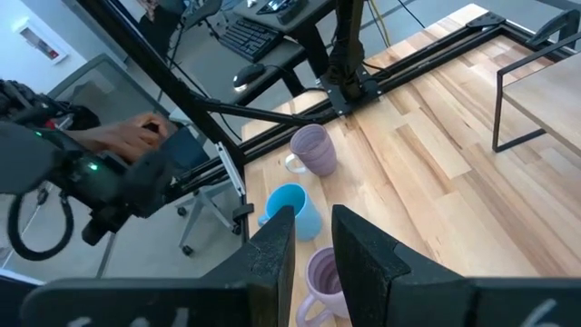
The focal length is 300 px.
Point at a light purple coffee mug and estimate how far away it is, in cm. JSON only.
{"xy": [311, 143], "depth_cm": 65.0}
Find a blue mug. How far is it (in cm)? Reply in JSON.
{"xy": [289, 195], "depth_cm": 59.1}
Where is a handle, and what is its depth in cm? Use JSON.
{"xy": [305, 305], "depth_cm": 42.3}
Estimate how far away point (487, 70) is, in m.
0.65
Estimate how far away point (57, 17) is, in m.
4.06
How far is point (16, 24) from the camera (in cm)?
379.7
